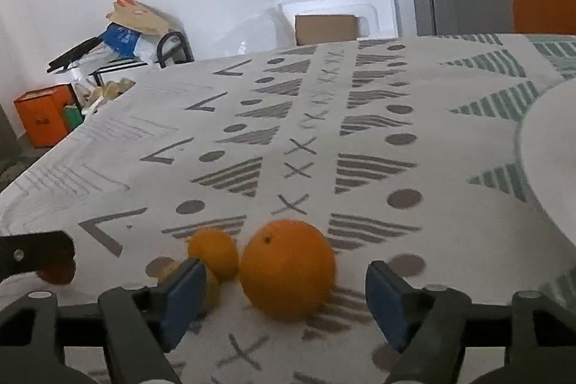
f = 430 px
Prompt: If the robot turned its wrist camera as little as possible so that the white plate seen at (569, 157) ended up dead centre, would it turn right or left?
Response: right

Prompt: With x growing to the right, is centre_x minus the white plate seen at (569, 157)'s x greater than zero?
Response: no

